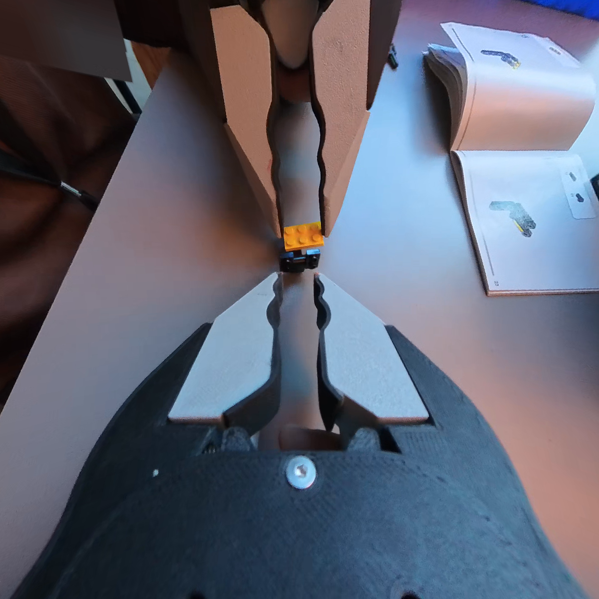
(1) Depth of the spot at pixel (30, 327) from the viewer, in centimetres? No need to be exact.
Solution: About 20 cm.
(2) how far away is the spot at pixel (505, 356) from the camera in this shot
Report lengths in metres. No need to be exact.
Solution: The depth is 0.16 m.
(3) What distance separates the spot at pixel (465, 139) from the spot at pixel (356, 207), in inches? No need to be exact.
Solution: Roughly 4 in.
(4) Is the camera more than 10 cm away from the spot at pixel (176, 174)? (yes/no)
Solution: Yes.
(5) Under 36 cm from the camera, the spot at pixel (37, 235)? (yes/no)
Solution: Yes.
